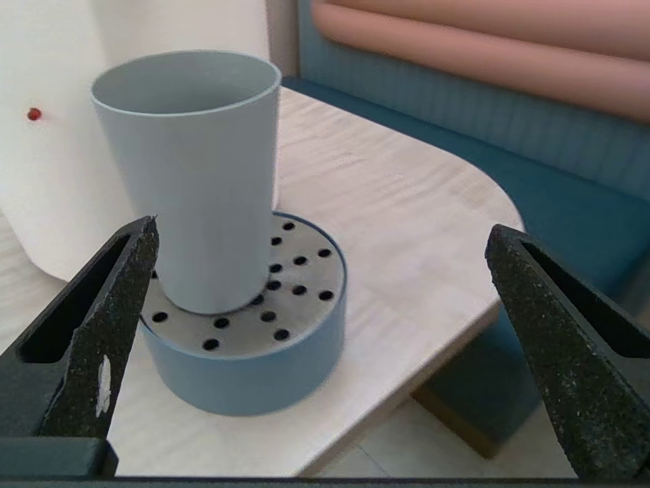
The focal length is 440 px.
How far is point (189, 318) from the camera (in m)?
0.228
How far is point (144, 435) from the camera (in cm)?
22.8
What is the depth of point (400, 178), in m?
0.412
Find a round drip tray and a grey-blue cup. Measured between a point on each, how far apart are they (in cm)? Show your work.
Round drip tray: at (244, 360), depth ≈ 20.8 cm
Grey-blue cup: at (187, 102), depth ≈ 21.5 cm
Offset in the image plane ≈ 12.6 cm
Depth offset = 21.5 - 20.8 = 0.7 cm
Distance = √(offset in the image plane² + depth offset²) = √(12.6² + 0.7²) = 12.6 cm
